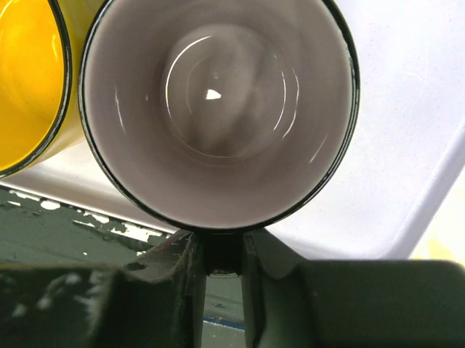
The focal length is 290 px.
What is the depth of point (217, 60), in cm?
15.4
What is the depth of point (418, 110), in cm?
17.6
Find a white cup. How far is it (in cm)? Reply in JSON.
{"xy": [220, 103], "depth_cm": 16.1}
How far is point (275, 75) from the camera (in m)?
0.155
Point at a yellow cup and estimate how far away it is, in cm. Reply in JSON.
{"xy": [42, 32], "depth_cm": 15.0}
